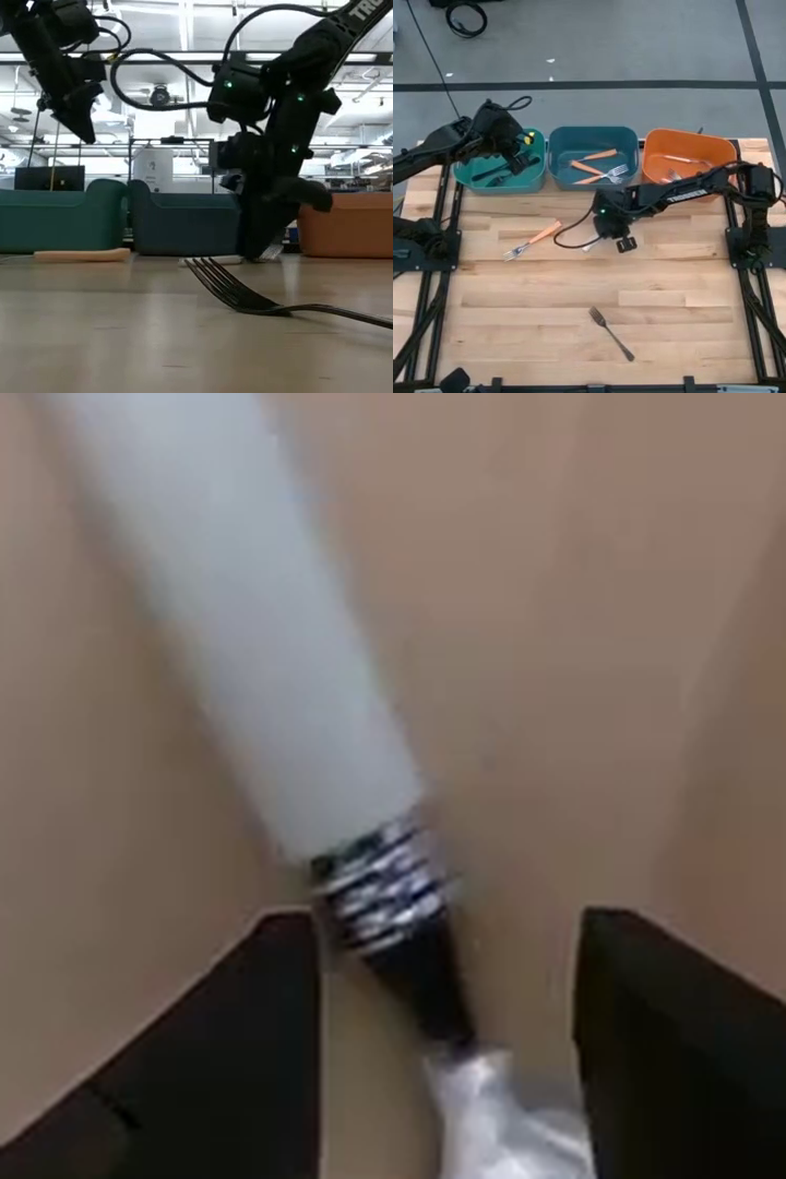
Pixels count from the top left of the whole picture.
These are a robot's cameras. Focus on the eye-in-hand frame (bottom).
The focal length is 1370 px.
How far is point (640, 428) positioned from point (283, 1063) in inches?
2.58

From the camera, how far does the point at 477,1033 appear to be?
0.12 m

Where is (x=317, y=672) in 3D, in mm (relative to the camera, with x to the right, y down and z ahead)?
(-6, -9, 110)

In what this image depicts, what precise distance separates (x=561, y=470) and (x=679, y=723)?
2.4 centimetres

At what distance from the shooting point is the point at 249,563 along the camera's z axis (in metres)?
0.11

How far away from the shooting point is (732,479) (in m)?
0.12

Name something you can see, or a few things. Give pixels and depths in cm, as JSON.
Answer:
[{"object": "white-handled fork", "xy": [145, 428], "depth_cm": 10.5}]

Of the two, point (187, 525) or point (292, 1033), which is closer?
point (292, 1033)

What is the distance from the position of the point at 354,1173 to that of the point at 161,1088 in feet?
0.16

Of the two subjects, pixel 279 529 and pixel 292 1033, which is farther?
pixel 279 529

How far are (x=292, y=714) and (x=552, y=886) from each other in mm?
28

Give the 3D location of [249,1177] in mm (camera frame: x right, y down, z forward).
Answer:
(-8, 20, 72)

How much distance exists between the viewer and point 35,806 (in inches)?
4.32

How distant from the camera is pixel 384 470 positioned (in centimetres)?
11.3

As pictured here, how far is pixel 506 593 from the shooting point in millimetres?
117

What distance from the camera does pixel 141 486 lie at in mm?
106

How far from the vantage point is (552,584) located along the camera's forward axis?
0.12 m
